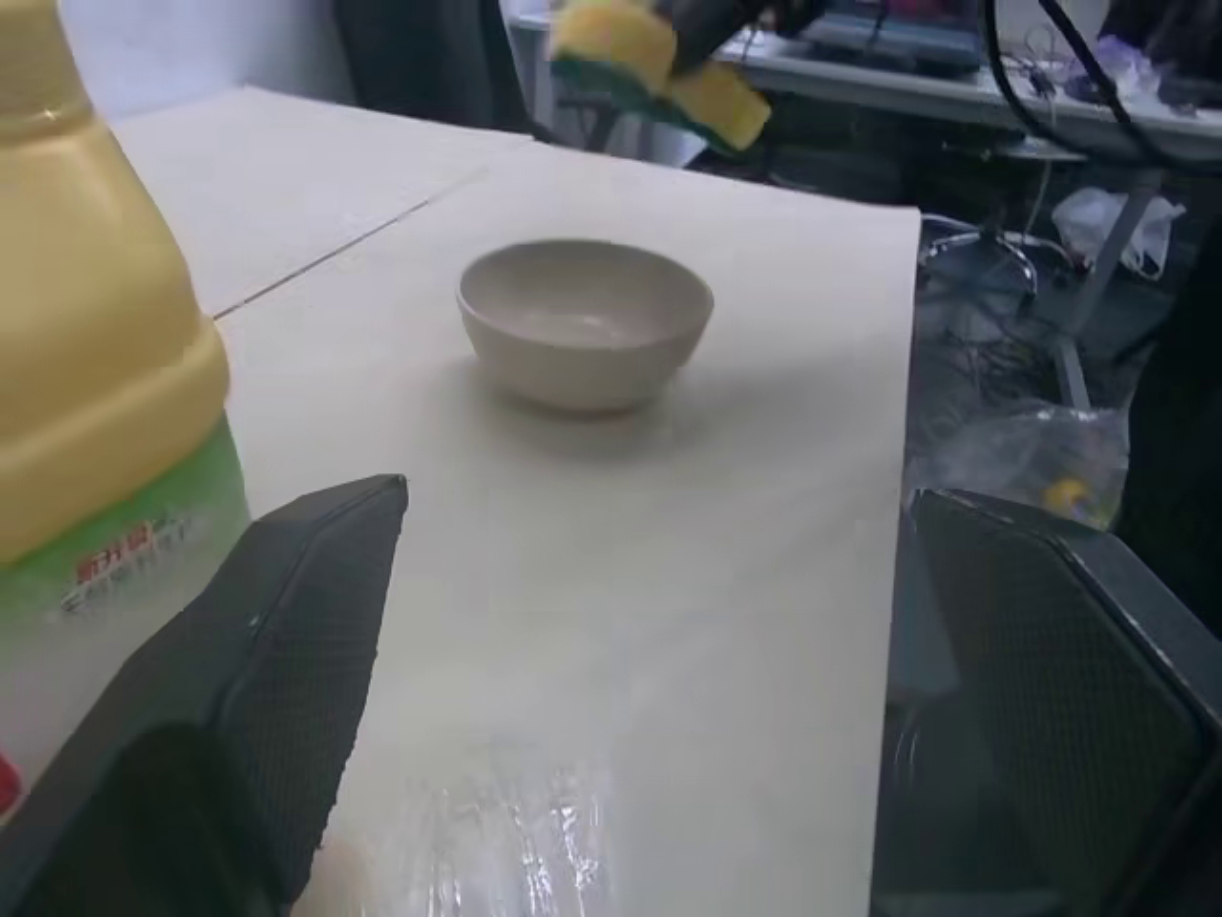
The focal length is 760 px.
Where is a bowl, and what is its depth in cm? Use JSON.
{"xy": [583, 325], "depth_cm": 42.2}
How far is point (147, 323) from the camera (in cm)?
10.4
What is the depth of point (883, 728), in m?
0.247
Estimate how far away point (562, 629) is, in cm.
27.1
